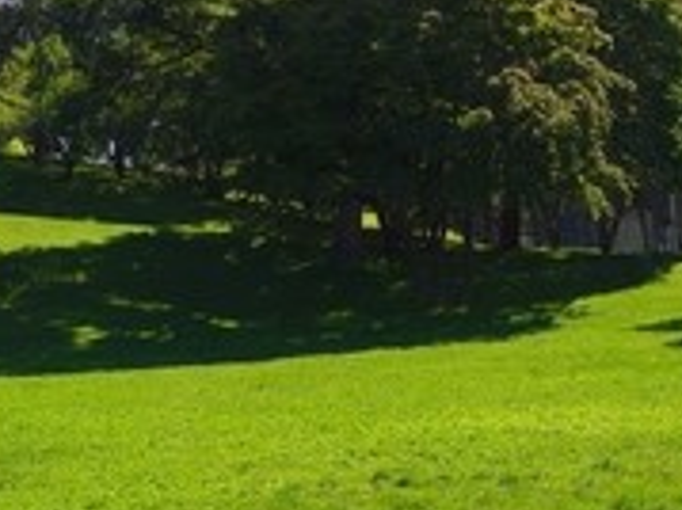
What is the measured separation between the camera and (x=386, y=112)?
3914cm

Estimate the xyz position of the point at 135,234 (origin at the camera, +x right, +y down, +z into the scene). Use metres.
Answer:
(-6.48, -0.65, 49.75)

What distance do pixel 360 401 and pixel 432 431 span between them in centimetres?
336

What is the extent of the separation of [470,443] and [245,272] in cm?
2998

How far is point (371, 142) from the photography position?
39.7 metres

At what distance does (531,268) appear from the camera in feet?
156

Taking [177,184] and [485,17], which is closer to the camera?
[485,17]

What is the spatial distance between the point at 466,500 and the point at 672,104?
124ft

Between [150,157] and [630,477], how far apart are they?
3819 cm

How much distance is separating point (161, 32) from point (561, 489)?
35.9m

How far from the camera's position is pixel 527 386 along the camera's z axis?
20885 mm

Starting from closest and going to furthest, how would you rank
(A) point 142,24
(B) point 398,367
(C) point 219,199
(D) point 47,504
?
(D) point 47,504
(B) point 398,367
(A) point 142,24
(C) point 219,199

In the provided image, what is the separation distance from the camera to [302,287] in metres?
43.3

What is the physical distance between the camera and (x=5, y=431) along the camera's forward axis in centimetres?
1724

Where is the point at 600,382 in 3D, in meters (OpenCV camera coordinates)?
(3.19, 1.60, 21.12)

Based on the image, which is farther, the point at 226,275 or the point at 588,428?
the point at 226,275

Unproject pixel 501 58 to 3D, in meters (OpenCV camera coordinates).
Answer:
(3.90, -4.96, 40.96)

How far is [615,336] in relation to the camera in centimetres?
3137

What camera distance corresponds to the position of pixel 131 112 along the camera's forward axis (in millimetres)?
46962

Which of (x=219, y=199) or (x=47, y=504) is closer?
(x=47, y=504)

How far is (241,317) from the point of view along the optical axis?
3884cm

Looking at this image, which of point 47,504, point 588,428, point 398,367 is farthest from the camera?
point 398,367

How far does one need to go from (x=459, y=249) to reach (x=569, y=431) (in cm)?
3712
